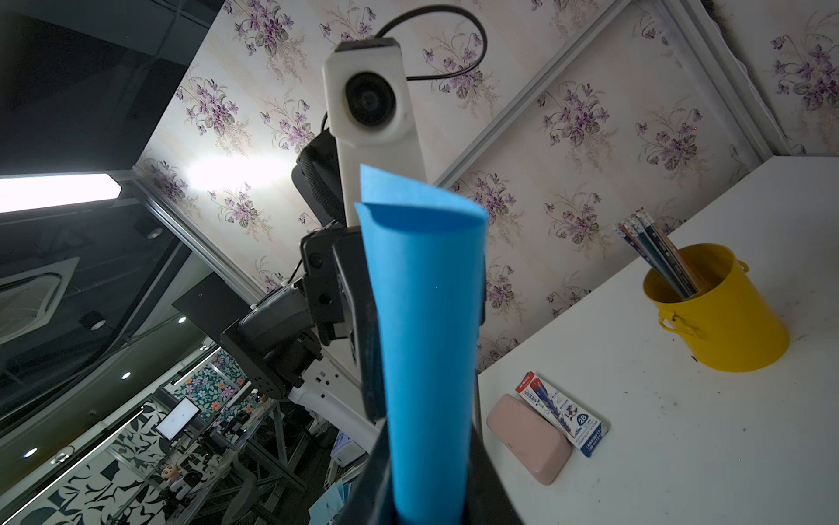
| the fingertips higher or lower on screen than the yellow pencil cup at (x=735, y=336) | lower |
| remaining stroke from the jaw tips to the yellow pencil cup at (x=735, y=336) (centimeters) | 20.0 |
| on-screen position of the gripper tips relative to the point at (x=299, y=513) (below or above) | above |
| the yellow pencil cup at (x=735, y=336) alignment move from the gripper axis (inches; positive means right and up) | (13.8, -5.1) |
